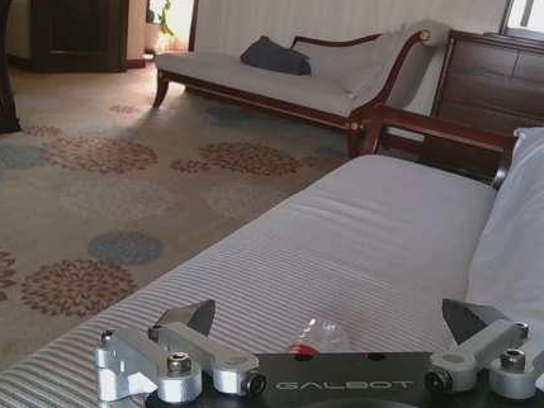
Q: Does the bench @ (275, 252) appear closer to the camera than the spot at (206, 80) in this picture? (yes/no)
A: Yes
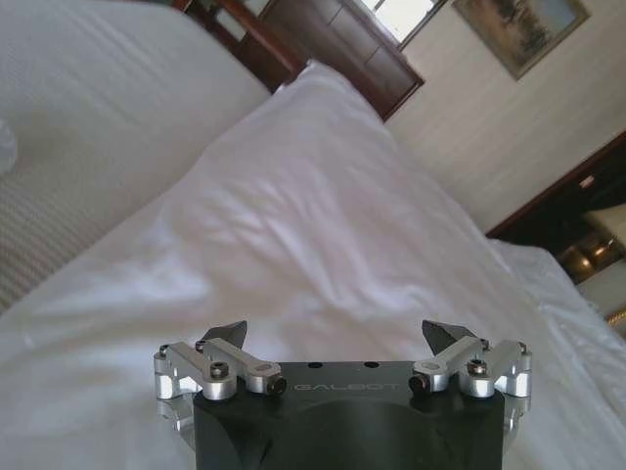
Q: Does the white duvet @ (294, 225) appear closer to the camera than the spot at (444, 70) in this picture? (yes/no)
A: Yes
